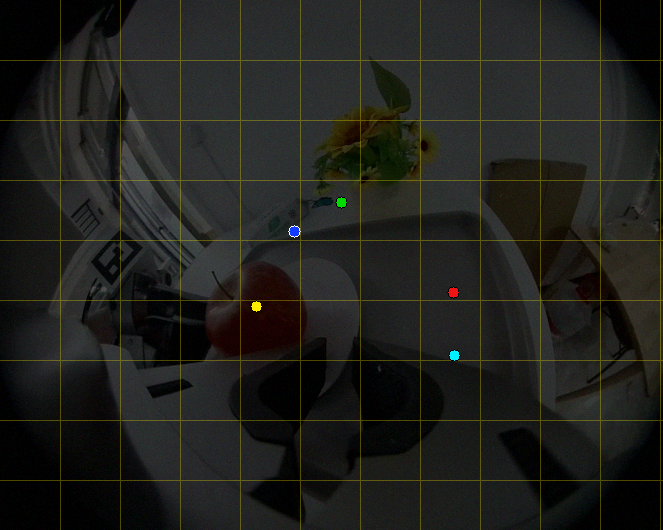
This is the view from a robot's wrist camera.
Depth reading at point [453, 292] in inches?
Approximately 4.4 in

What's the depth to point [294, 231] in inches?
Approximately 14.0 in

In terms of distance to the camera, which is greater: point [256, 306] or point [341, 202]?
Point [341, 202]

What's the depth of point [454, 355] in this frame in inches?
Approximately 3.3 in

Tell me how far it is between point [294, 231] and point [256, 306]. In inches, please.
Approximately 10.8 in

